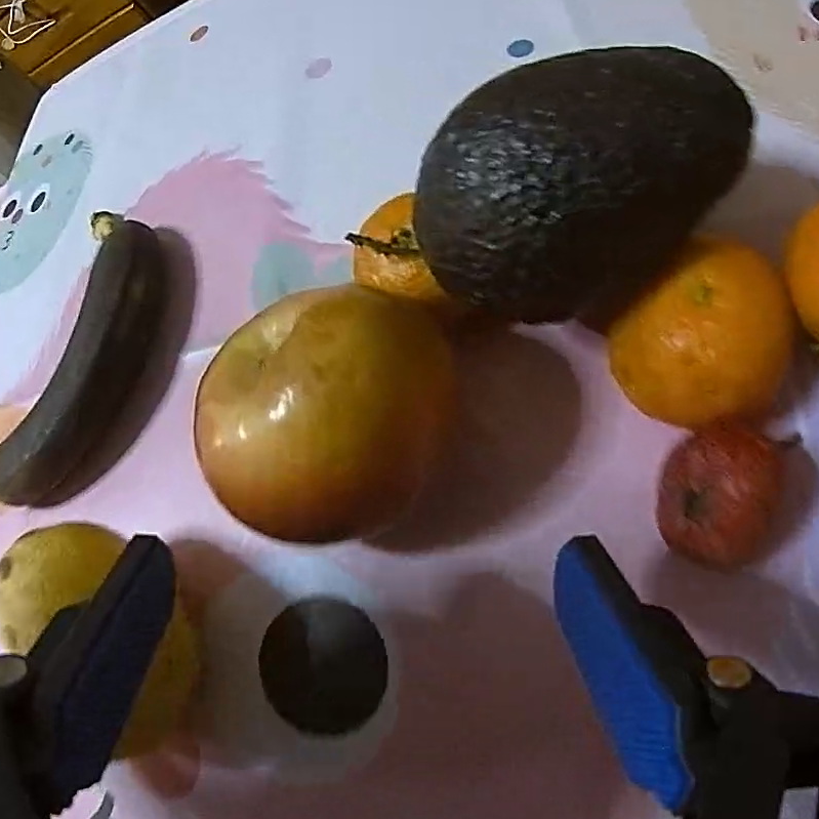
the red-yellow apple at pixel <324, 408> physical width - 59 mm
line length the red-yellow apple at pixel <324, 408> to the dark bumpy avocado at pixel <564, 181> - 65 mm
